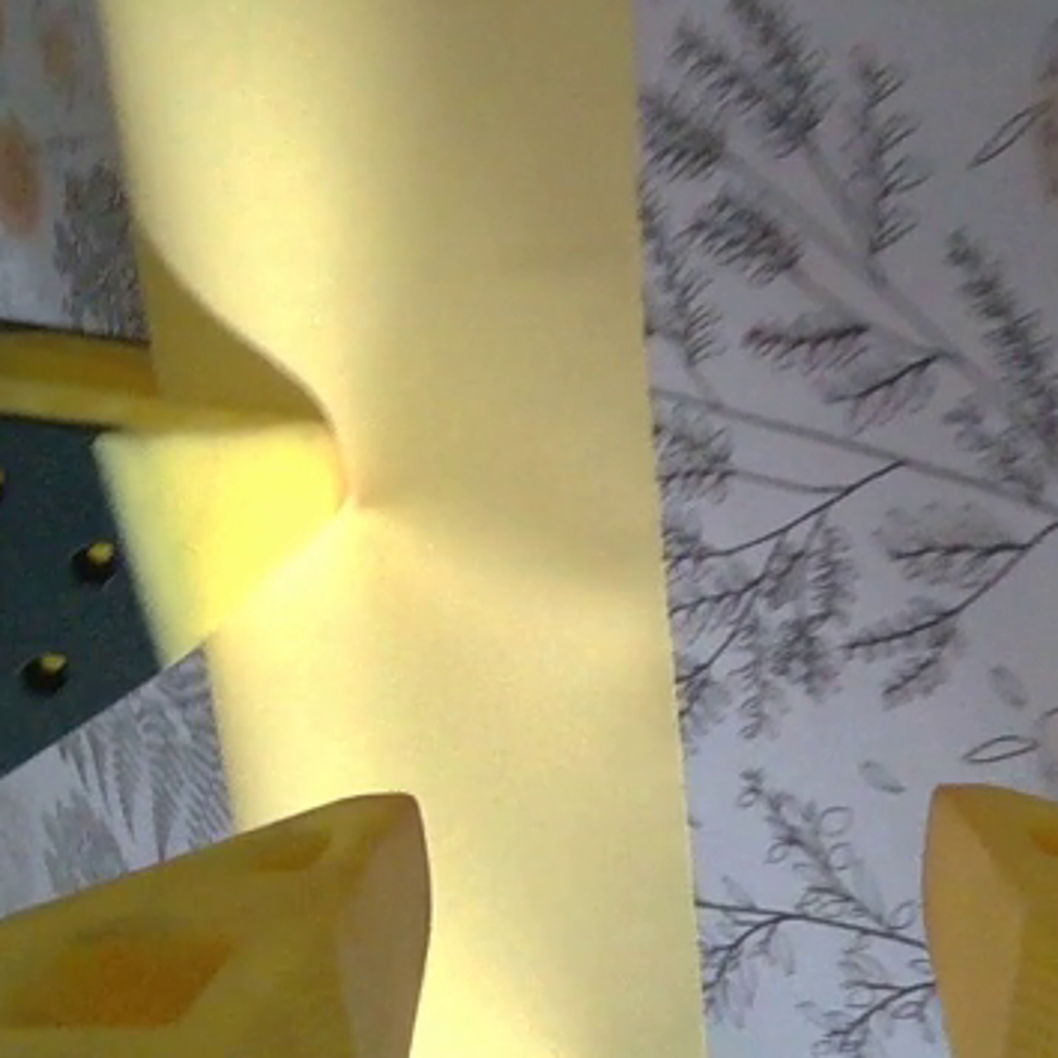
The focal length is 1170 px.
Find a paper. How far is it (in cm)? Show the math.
Pixel: (378, 109)
Edge pixels: (122, 525), (656, 487)
Span in the image = sqrt((656 - 122)^2 + (525 - 487)^2) = 535 px
Physical span ≈ 7.4 cm
Distance = focal length * physical span / span in the image = 1170 * 7.4 / 535 = 16.2 cm
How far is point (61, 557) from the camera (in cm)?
15.8
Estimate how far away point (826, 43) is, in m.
0.134
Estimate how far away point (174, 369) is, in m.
0.189
